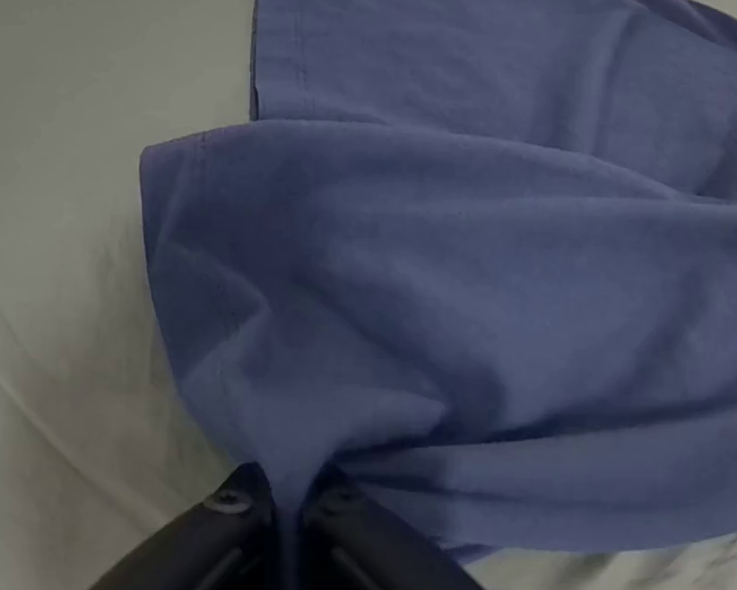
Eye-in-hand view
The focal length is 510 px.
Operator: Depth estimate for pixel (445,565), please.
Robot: 7.4 cm
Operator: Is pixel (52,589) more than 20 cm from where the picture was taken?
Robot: no
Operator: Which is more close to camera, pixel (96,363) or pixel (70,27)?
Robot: pixel (96,363)
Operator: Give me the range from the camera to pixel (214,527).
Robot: 8.1 cm
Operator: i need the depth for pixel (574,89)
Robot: 20.7 cm
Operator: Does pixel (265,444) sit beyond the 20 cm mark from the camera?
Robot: no
